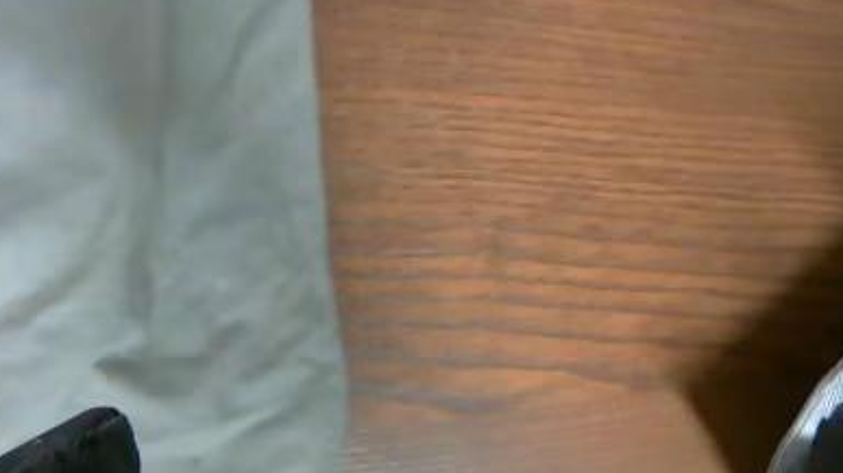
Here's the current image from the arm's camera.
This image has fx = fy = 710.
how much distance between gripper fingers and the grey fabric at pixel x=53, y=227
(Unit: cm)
roughly 18.8cm
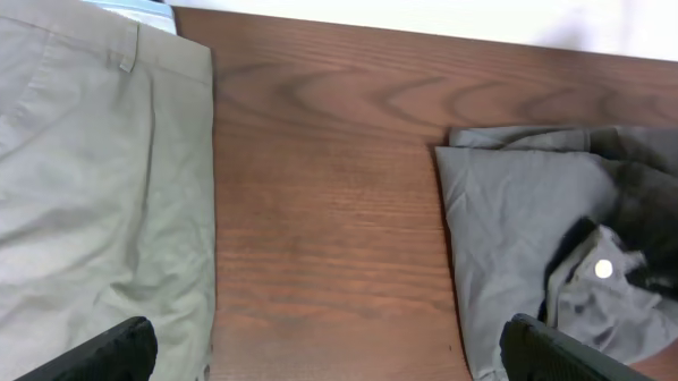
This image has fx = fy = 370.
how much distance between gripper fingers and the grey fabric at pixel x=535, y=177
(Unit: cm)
roughly 40.6cm
